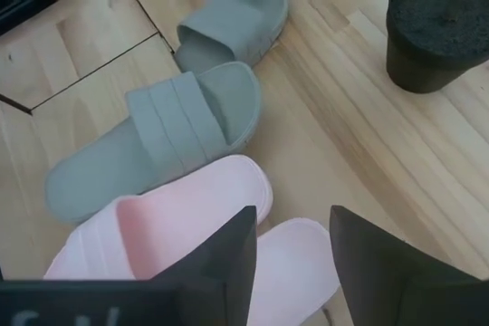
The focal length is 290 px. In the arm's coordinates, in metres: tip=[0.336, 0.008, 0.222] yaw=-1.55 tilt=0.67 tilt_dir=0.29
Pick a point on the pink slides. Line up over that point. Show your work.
Pink slides: at (180, 226)
Going straight down, the gripper lands at: (318, 236)
Error right in the image ≈ -0.132 m
Error up in the image ≈ 0.009 m
Image right, in the arm's axes = (cos(yaw), sin(yaw)) = (cos(-1.55), sin(-1.55)) = (0.021, -1.000)
Image up, in the arm's axes = (-sin(yaw), cos(yaw)) = (1.000, 0.021)
Move = error right × image right + error up × image up = -0.132 × (0.021, -1.000) + 0.009 × (1.000, 0.021) = (0.006, 0.132) m
New position = tip + move = (0.336, 0.008) + (0.006, 0.132) = (0.342, 0.140) m
Length of the move = √(0.006² + 0.132²) = 0.132 m
Already lined up (within 0.02 m)? 0.132 ≥ 0.02, so no
